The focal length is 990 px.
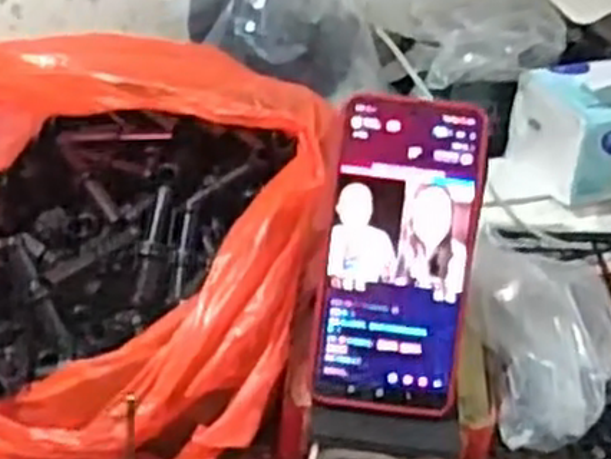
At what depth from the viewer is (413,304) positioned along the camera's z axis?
527 mm

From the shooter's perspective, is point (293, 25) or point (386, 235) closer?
point (386, 235)

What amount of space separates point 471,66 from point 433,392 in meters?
0.34

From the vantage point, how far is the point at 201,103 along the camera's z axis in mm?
586

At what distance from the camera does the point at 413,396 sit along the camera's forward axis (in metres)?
0.53

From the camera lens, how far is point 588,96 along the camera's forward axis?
0.73 metres

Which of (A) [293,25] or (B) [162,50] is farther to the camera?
(A) [293,25]

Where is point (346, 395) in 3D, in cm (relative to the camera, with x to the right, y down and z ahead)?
(2.2, 8.7, 53.3)

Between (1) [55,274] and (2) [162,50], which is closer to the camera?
(1) [55,274]

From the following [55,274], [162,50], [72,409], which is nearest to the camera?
[72,409]

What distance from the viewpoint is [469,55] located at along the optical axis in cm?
77.9

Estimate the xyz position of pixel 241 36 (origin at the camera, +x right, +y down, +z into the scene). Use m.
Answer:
(-0.048, -0.146, 0.746)

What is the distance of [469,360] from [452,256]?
0.09 metres

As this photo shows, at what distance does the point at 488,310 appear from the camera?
591mm

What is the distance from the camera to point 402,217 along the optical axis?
1.713ft

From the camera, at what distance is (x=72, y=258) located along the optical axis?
57.9 centimetres

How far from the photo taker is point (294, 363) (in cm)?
55.3

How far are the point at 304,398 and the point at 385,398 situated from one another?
1.71 inches

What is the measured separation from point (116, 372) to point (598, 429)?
283mm

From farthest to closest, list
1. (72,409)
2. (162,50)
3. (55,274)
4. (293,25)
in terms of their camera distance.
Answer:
(293,25) → (162,50) → (55,274) → (72,409)

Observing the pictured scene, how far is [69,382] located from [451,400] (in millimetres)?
199

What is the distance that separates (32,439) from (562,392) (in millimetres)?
290

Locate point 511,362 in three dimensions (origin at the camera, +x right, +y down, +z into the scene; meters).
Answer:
(0.117, 0.075, 0.567)
